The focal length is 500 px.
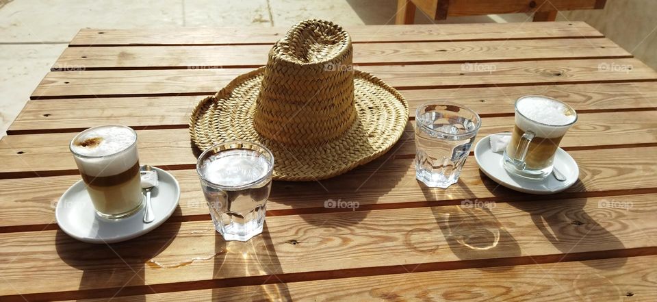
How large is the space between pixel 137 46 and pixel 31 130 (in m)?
0.54

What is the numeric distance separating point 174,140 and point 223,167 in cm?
30

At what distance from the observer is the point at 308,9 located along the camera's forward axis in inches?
148

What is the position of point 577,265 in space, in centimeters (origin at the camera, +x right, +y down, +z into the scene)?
(41, 19, 83)

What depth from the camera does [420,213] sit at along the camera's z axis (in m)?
0.94

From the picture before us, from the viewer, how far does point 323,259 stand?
0.83 metres

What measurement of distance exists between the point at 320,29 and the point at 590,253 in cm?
69

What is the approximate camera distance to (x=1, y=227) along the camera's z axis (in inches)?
34.0

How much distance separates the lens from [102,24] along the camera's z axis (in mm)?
3393

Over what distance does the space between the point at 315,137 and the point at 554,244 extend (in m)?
0.49

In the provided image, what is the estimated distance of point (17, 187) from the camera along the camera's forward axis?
0.96 m

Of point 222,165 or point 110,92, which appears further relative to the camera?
point 110,92

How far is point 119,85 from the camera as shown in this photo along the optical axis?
134 cm

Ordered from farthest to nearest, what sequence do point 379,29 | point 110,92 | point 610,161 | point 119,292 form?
point 379,29 → point 110,92 → point 610,161 → point 119,292

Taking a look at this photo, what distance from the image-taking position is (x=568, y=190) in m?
1.00

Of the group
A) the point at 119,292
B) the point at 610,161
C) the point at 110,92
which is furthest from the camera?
the point at 110,92

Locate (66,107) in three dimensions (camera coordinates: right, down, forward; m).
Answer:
(-0.64, -0.10, 1.23)

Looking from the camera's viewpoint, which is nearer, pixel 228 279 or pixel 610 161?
pixel 228 279

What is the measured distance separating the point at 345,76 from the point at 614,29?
2599mm

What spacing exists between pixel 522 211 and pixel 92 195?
2.51 ft

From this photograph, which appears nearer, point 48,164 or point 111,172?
point 111,172

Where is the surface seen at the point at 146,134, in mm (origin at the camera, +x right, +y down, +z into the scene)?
(-409, -37, 1135)

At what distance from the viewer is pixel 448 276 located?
81cm
